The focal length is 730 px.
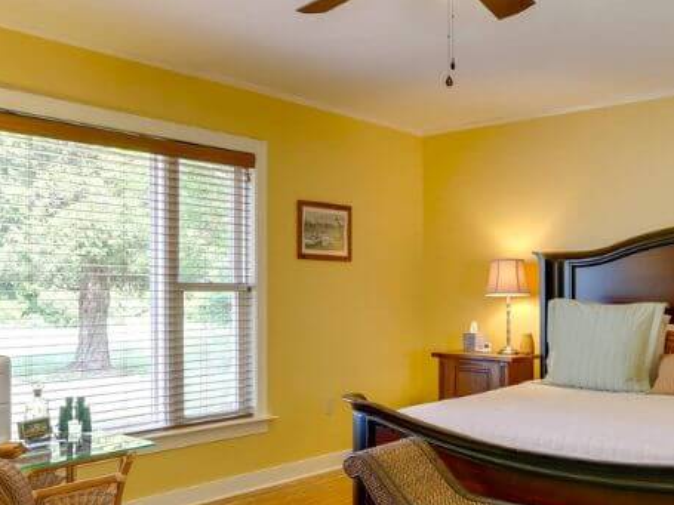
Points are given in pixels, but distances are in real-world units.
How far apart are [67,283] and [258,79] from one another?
169 centimetres

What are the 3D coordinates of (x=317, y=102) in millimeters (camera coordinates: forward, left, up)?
(5119, 122, 996)

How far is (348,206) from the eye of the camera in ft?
17.6

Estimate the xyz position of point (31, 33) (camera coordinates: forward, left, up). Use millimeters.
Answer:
(3837, 1500, 1066)

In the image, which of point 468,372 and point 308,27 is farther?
point 468,372

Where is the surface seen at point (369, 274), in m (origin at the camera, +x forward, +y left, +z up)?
(5.50, -0.25, -0.18)

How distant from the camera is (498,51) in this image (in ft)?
13.2

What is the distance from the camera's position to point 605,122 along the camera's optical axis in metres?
4.98

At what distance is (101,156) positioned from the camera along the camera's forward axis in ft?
13.4

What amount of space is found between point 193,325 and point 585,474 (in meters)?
2.58

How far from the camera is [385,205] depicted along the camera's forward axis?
5.66 meters

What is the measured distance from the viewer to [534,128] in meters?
5.35

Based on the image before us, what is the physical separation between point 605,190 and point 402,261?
1621mm

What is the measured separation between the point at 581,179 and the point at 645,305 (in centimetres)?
133

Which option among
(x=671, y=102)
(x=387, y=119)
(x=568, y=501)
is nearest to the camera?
(x=568, y=501)

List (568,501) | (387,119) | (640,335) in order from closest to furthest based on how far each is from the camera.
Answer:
(568,501), (640,335), (387,119)

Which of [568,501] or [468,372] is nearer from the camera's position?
[568,501]

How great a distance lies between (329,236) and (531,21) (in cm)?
212

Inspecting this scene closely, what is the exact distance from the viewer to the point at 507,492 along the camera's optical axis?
2.90 m

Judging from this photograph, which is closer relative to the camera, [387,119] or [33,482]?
[33,482]

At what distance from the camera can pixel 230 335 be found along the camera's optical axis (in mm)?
4621

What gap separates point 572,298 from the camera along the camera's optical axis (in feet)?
15.8

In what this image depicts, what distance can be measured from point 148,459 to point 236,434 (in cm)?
61
